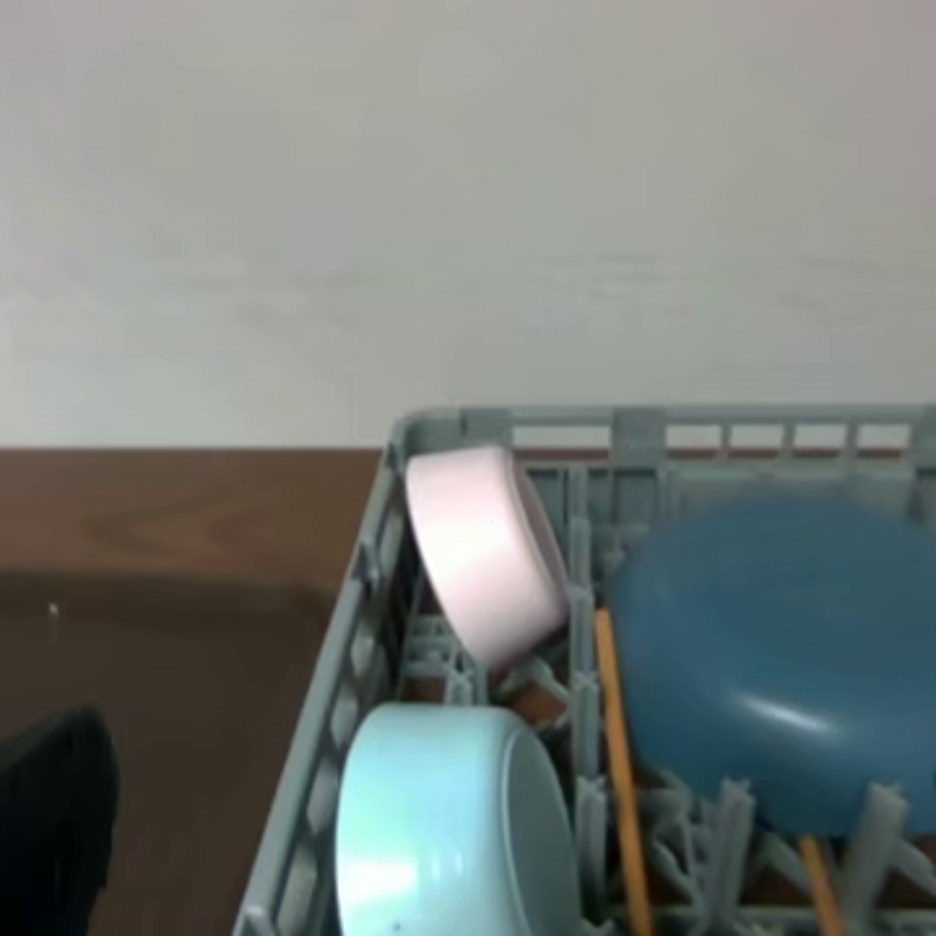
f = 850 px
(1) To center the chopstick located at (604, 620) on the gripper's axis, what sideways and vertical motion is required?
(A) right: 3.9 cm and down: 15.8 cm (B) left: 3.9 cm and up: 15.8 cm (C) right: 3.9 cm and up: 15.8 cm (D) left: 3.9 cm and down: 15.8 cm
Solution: (A) right: 3.9 cm and down: 15.8 cm
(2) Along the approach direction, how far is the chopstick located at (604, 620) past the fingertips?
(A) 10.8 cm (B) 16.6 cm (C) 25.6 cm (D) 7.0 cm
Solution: (C) 25.6 cm
